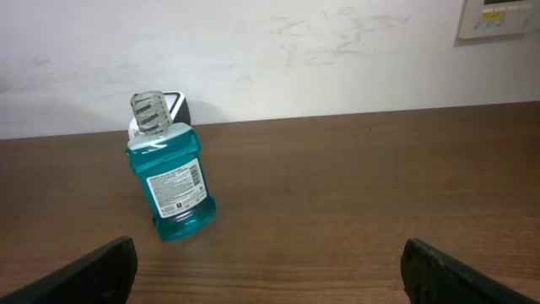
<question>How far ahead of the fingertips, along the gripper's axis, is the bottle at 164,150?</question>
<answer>7.2 inches</answer>
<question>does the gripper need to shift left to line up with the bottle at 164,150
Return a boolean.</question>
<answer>True</answer>
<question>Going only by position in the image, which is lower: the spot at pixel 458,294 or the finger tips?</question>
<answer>The spot at pixel 458,294</answer>
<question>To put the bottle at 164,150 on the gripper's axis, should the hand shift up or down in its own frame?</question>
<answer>Down</answer>
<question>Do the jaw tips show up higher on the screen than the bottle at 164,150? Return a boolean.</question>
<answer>False</answer>
